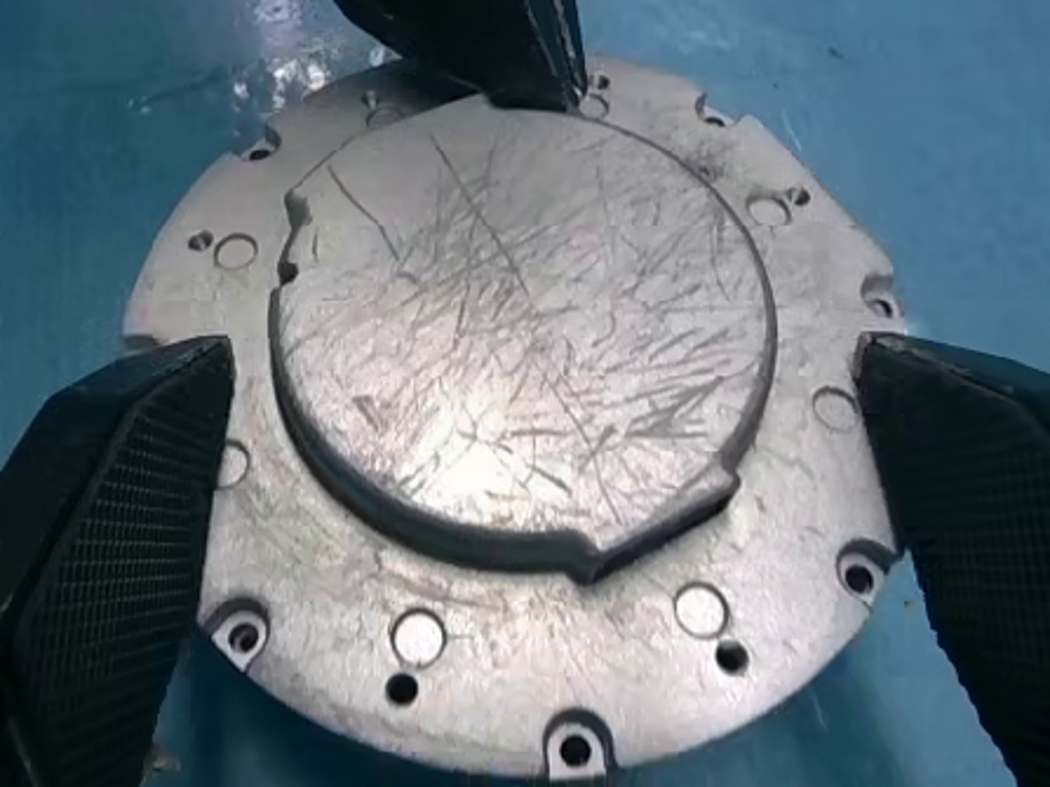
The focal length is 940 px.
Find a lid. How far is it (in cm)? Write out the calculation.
Pixel: (525, 315)
Edges: (270, 309), (773, 375)
Size in pixels = sqrt((773 - 270)^2 + (375 - 309)^2) = 507 px
Real size: about 5.5 cm
Distance from the camera = focal length * real size / size in pixels = 940 * 5.5 / 507 = 10.2 cm
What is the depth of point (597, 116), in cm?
12.8
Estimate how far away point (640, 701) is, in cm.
8.3
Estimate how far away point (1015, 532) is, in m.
0.074
